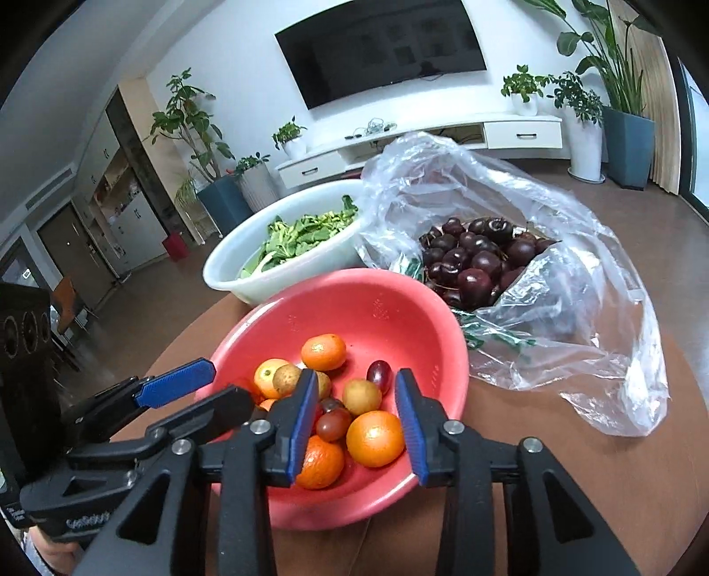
Q: How do point (322, 166) and point (471, 298) compare, which is closer to the camera?
A: point (471, 298)
Q: Quick one: point (386, 332) or point (427, 402), which is farther out from the camera?
A: point (386, 332)
Q: Quick one: depth of point (488, 216)? Measure in cm. Round it. Number only.
A: 24
Q: What's the z-distance of point (504, 104) from the camera? Measure in cm. Round it. Number only.
A: 127
Q: How far away does point (379, 135) sit from the point where this was shot? Measure in cm. Round it. Number only.
A: 152
Q: Roughly how far is point (322, 166) from point (488, 216) in the actual scene? Measure in cm. Round it. Number only.
A: 181
